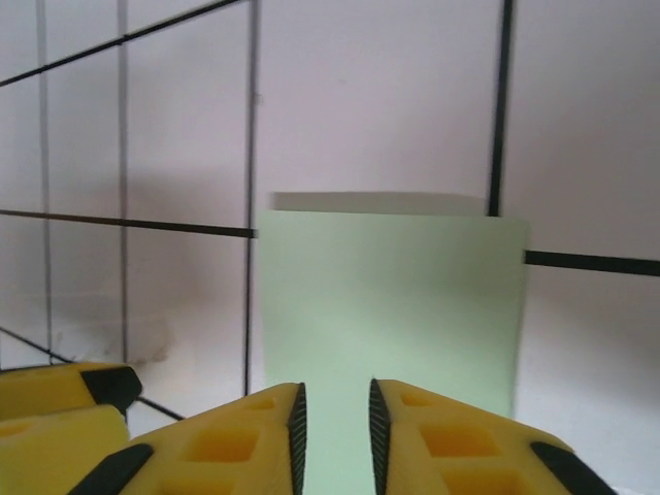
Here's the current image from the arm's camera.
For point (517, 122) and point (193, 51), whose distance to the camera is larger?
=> point (193, 51)
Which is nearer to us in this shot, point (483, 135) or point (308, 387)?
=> point (483, 135)
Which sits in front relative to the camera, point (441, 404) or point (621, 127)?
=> point (441, 404)
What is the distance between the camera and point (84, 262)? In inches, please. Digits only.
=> 10.2
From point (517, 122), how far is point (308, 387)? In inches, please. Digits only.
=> 4.8
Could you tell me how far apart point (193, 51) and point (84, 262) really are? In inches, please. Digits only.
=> 6.1
